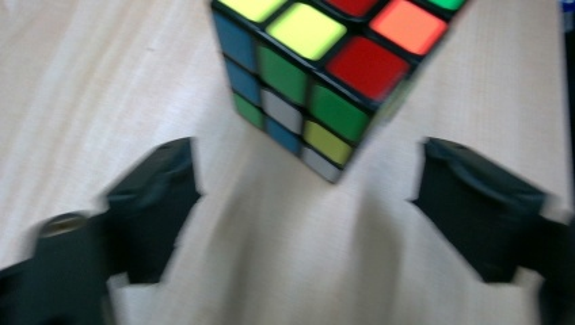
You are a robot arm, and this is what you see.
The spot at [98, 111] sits 129 millimeters from the camera.
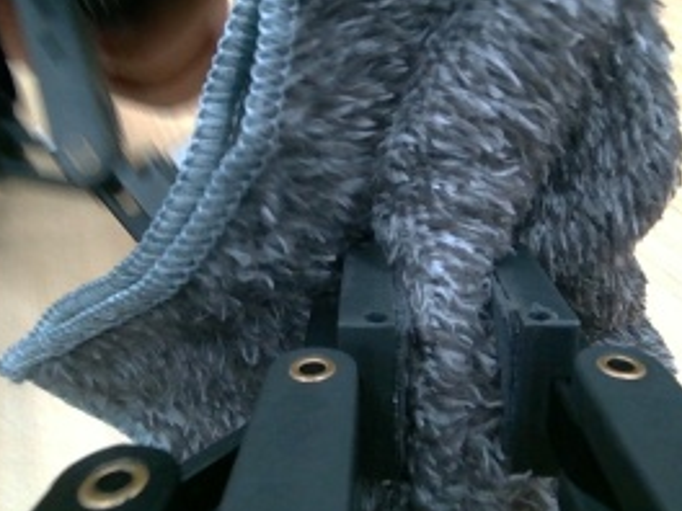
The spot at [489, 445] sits 82 millimeters from the camera.
